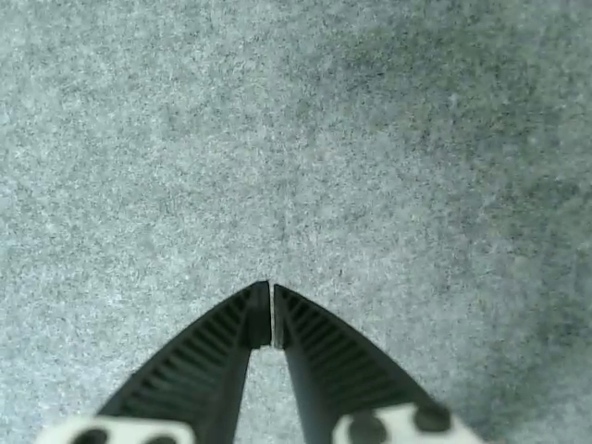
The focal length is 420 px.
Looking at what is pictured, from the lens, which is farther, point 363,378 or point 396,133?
point 396,133

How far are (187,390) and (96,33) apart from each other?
20.7cm

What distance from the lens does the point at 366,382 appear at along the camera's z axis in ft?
0.290

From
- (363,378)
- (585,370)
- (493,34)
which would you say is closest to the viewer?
(363,378)

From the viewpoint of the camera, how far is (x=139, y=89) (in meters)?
0.226

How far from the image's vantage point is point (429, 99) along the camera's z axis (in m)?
0.215

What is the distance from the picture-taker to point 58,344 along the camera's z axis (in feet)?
0.876

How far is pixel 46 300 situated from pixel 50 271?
0.020 metres

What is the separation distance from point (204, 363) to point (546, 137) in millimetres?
206

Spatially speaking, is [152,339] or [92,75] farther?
[152,339]

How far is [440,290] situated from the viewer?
9.39 inches

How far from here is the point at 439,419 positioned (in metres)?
0.075

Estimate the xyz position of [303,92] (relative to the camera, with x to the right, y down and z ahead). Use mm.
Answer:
(5, -69, 219)

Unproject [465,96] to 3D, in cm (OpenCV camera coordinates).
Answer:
(8.7, -6.4, 21.4)

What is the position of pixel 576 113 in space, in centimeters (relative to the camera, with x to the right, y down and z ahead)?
(14.2, -5.6, 21.1)

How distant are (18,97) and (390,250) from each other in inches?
8.84

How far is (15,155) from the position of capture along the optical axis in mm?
241

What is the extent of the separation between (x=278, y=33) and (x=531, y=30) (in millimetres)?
124

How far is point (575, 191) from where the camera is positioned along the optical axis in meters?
0.220

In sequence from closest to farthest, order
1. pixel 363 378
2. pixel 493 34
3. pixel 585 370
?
pixel 363 378 < pixel 493 34 < pixel 585 370

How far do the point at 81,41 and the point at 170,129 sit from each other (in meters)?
0.064

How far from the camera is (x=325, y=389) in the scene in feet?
0.287

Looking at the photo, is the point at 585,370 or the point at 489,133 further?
the point at 585,370
